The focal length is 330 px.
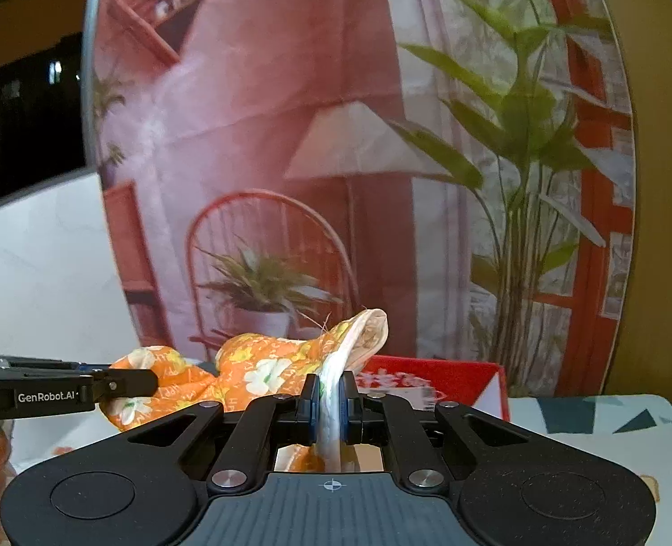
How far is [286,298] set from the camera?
26.62 inches

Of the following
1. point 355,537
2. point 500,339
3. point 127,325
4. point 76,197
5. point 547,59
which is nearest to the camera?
point 355,537

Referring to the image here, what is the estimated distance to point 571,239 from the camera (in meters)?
0.445

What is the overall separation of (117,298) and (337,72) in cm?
103.5

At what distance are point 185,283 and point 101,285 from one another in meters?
0.518

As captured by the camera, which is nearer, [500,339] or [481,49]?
[481,49]

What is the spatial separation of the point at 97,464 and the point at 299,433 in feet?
0.188

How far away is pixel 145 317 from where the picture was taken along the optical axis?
2.898ft

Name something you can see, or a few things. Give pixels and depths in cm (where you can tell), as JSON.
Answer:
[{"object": "mitt", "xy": [264, 369]}, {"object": "box", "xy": [443, 378], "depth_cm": 34.6}]

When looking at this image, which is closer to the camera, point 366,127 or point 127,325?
point 366,127

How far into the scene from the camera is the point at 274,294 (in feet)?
2.241

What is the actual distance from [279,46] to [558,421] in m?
0.767

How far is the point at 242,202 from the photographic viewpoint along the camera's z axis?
2.110 ft

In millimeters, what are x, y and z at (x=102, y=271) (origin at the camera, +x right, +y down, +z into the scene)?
(-832, -23, 994)

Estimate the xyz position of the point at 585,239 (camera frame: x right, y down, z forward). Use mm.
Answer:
(404, -64, 435)

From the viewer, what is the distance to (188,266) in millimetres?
751

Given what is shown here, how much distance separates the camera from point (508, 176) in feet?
1.513

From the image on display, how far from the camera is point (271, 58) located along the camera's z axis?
0.526 metres
